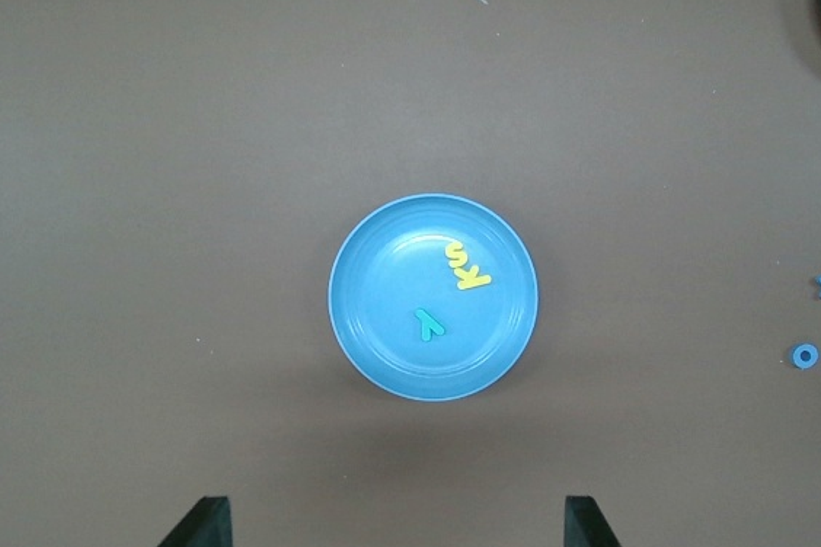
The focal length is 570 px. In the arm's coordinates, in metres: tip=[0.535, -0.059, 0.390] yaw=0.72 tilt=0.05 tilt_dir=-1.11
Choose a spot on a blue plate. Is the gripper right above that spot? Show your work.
Blue plate: at (433, 293)
Spot straight below the gripper: (429, 307)
Offset right in the picture ≈ 0.004 m
Offset up in the picture ≈ 0.014 m
Picture right, in the arm's axes = (cos(yaw), sin(yaw)) = (cos(0.72), sin(0.72)) = (0.752, 0.659)
Picture up, in the arm's axes = (-sin(yaw), cos(yaw)) = (-0.659, 0.752)
Move = offset right × picture right + offset up × picture up = 0.004 × (0.752, 0.659) + 0.014 × (-0.659, 0.752) = (-0.006, 0.013) m
Goal = tip + move = (0.535, -0.059) + (-0.006, 0.013) = (0.529, -0.046) m
Distance to move = √((-0.006)² + 0.013²) = 0.014 m
Lined up (within 0.02 m)? 0.014 < 0.02, so yes
